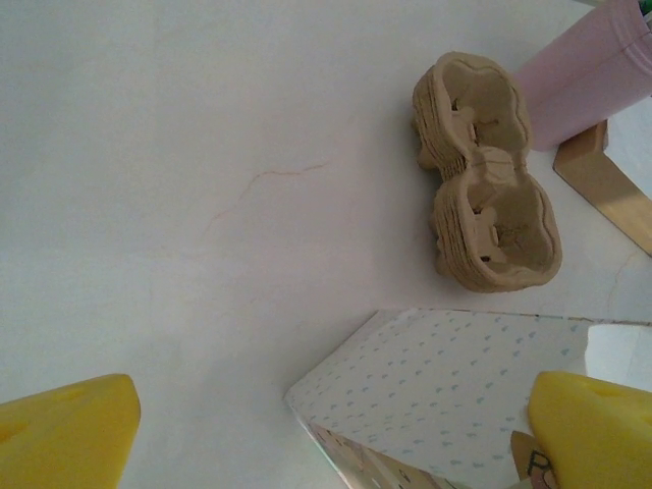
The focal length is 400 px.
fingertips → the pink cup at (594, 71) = 426 millimeters
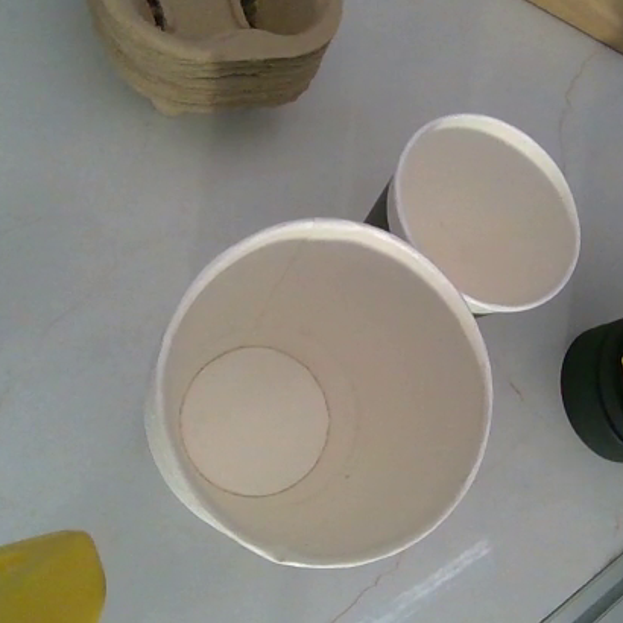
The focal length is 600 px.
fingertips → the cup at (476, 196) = 185 millimeters
